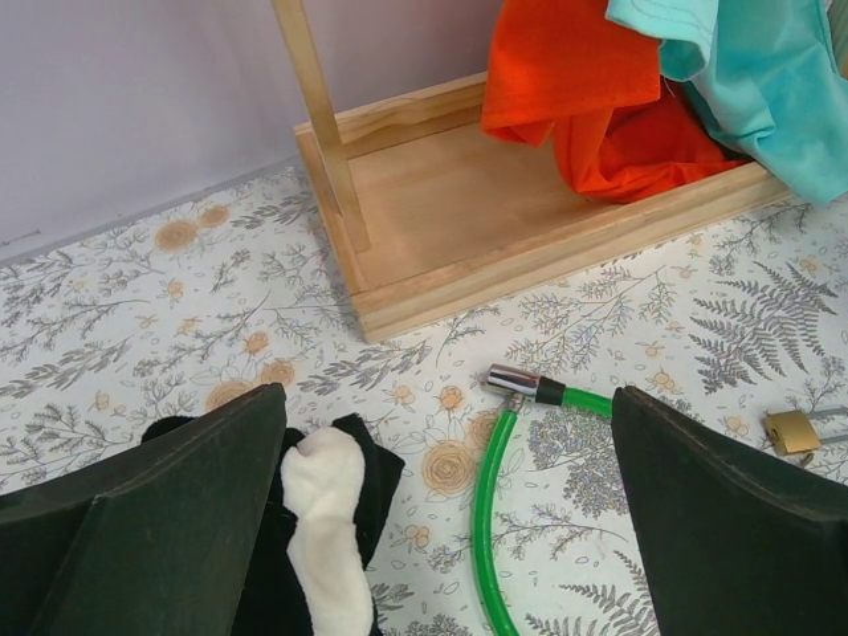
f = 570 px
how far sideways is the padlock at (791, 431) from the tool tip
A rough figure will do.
24 centimetres to the right.
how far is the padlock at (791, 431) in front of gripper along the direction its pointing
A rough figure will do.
12 centimetres.
